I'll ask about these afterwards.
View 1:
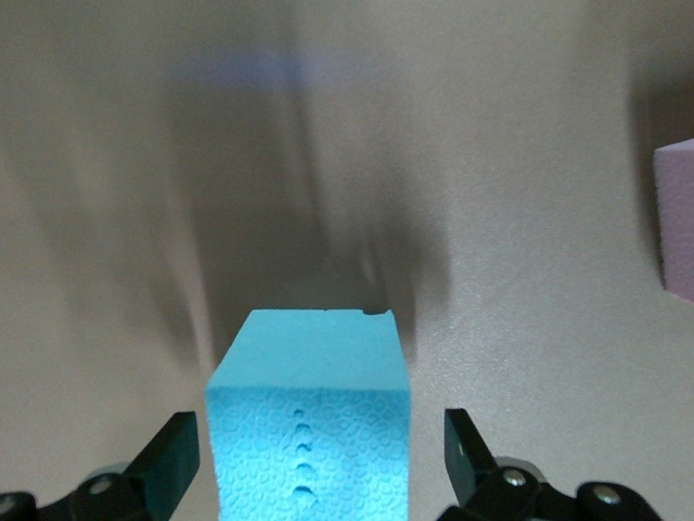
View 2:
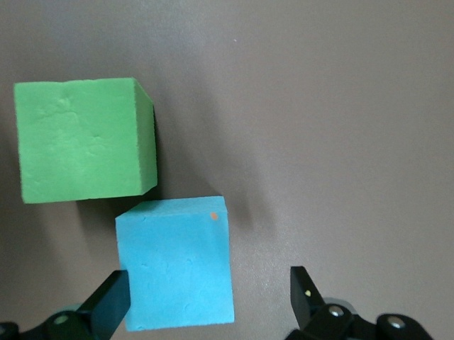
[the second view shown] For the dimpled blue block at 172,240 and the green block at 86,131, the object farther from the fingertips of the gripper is the green block.
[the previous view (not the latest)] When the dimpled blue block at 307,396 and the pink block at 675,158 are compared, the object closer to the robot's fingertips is the dimpled blue block.
